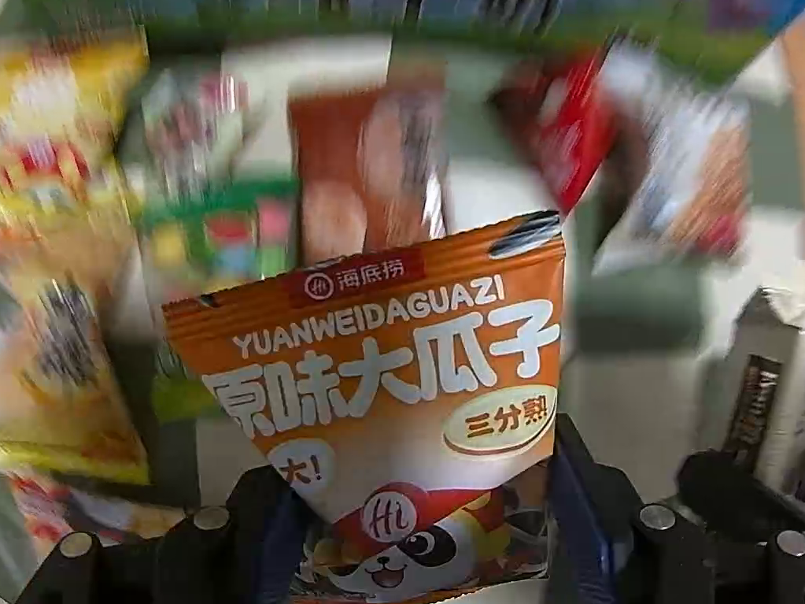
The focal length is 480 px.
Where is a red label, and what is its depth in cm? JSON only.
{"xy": [350, 276], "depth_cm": 7.5}
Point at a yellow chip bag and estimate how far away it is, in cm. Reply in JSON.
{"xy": [49, 407], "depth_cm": 14.6}
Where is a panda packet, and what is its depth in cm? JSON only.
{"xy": [394, 382], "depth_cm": 8.2}
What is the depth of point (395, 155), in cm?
16.5
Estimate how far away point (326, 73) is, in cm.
16.5
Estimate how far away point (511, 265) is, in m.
0.08
